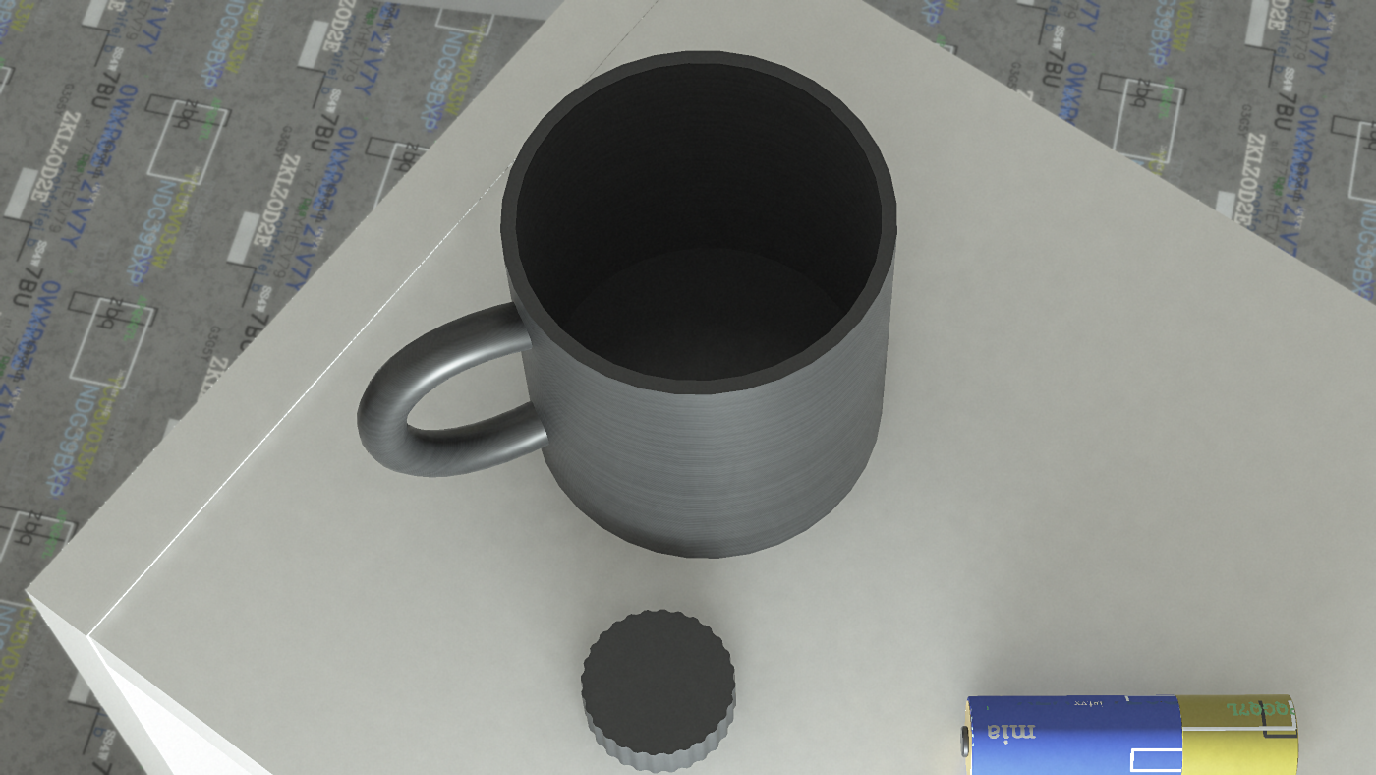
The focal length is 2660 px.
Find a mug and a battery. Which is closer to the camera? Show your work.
Mug: at (680, 280), depth ≈ 59.4 cm
Battery: at (1130, 735), depth ≈ 52.9 cm
Depths: 52.9 < 59.4
Answer: battery
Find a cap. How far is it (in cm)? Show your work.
Location: (659, 690)
Edge pixels: (582, 690), (735, 690)
Span in the image = 735 - 582 = 153 px
Actual span ≈ 3.1 cm
Distance from the camera = focal length * actual span / span in the image = 2660 * 3.1 / 153 = 53.9 cm
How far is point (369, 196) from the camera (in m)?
2.245
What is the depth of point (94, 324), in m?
2.197
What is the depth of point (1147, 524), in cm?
56.9
